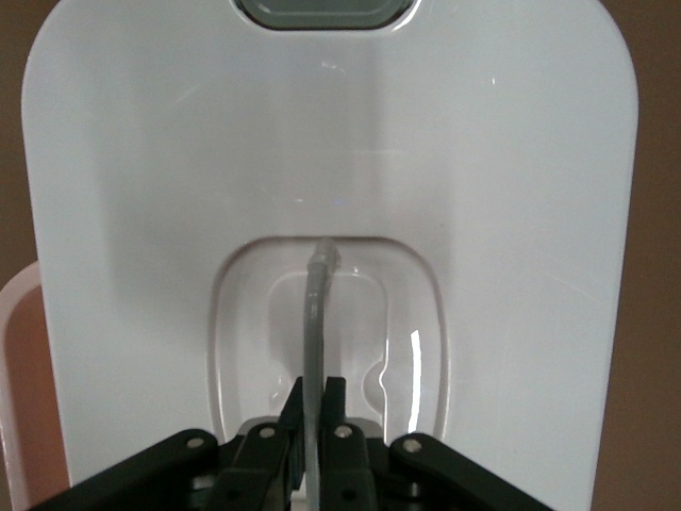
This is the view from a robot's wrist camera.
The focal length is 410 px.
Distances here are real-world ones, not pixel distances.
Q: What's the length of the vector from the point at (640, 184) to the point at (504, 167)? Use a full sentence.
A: From the point at (640, 184) to the point at (504, 167) it is 91 mm.
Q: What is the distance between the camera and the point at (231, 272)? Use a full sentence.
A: In camera coordinates, the point at (231, 272) has a depth of 161 mm.
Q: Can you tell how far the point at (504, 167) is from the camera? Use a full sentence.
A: Along the camera's viewing axis, the point at (504, 167) is 145 mm out.
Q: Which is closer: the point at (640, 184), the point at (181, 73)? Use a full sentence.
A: In the depth comparison of the point at (640, 184) and the point at (181, 73), the closer one is the point at (181, 73).
